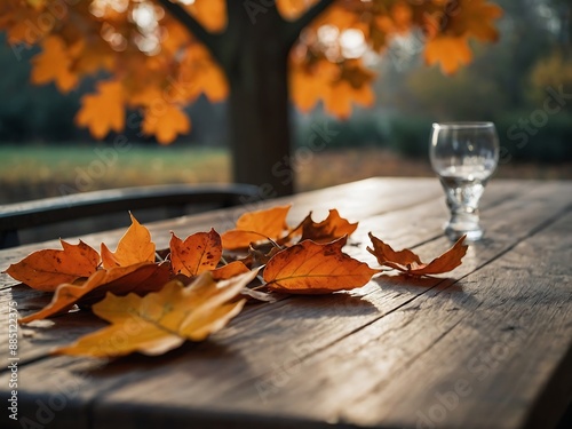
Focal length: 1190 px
**Tell me the distance from the viewpoint to the wine glass.
[1] 276 centimeters [2] 142 centimeters**
[2]

**Distance between the wine glass at pixel x=463, y=171 and the brown dry leaf at pixel x=163, y=318 please
[1] 26 centimeters [2] 58 centimeters [3] 127 centimeters**
[2]

**Could you estimate how far the brown dry leaf at pixel x=163, y=318 is from the camera?
[1] 192 centimeters [2] 768 centimeters [3] 96 centimeters [4] 384 centimeters**
[3]

**Estimate how far the spot at x=301, y=342 lies from the spot at x=292, y=325 in the physical scene.
[1] 2 centimeters [2] 3 centimeters [3] 4 centimeters**
[3]

**Camera-to-spot at x=66, y=295 range?
[1] 149 centimeters [2] 101 centimeters**
[2]

**The spot at x=292, y=325: more than 200 centimeters from the lens or not?
[1] Yes [2] No**
[2]

**camera to the spot at x=167, y=351 distance pls
[1] 178 centimeters [2] 95 centimeters**
[2]

**Give the depth of the spot at x=301, y=342 relative to the camera.
[1] 31 centimeters [2] 97 centimeters [3] 172 centimeters [4] 54 centimeters**
[2]

